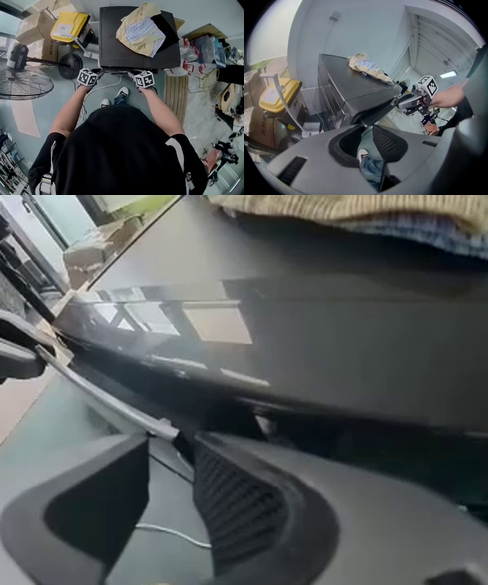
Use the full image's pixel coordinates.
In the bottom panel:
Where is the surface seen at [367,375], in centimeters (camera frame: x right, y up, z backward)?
(4.2, 0.3, -8.5)

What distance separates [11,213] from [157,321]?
2.983m

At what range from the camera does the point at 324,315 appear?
103mm

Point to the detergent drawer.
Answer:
(108, 401)

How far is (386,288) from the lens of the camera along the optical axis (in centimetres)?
9.9

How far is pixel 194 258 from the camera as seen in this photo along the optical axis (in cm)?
16.4

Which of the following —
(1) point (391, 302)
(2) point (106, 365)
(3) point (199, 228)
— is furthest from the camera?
(3) point (199, 228)

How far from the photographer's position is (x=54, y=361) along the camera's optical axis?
0.578 feet

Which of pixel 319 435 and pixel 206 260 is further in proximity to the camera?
pixel 206 260

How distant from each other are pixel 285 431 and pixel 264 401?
0.017 m

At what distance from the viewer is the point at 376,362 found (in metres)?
0.086

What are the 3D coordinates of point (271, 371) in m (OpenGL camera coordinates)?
(0.012, 0.007, -0.107)

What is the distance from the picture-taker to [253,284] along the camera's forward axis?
13.0cm

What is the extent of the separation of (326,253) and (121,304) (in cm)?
14.1

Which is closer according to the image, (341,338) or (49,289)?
(341,338)

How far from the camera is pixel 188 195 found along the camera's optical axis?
0.293 m

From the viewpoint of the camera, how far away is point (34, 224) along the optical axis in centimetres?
134.1

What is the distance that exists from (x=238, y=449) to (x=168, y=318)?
82mm
